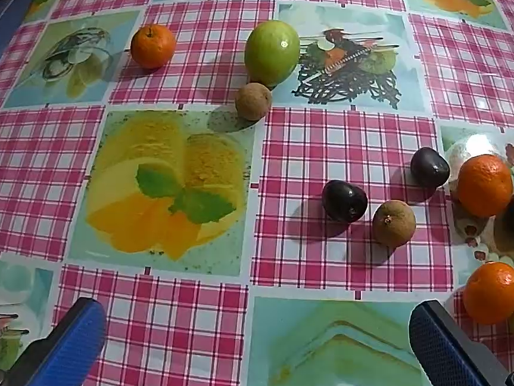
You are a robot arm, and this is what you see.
Pulling the small orange at column 153, row 43 to centre it in the picture: is the leading edge its left or right side?
A) right
B) left
-> A) right
Looking from the camera, where would a wedge on the green fruit at column 273, row 48 stop it from drifting sideways into the small orange at column 153, row 43, right or left?
A) left
B) right
-> A) left
